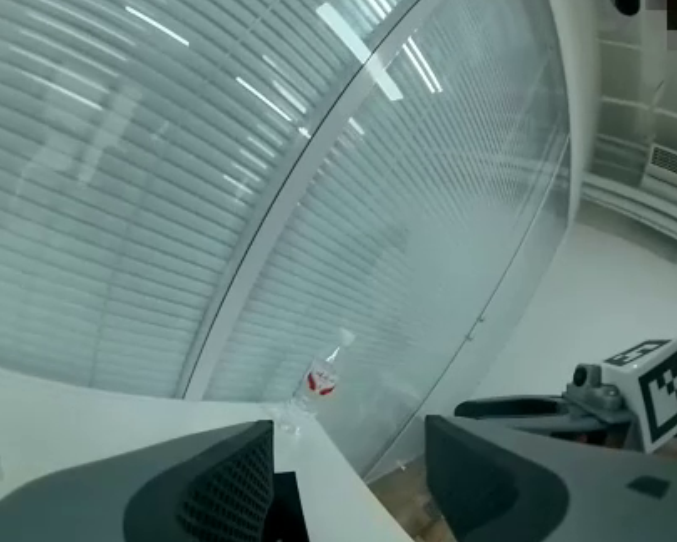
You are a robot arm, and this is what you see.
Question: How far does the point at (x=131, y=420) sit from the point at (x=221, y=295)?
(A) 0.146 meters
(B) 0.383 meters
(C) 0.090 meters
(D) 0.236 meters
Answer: D

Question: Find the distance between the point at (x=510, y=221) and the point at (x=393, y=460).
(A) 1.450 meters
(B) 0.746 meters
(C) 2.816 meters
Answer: A

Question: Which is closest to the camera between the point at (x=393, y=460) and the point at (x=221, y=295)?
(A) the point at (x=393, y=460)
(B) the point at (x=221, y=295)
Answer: B

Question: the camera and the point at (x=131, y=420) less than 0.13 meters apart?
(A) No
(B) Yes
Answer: A

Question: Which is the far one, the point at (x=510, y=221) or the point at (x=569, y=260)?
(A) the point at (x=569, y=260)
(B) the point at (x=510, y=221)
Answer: A

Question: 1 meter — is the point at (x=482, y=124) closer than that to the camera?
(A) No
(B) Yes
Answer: B

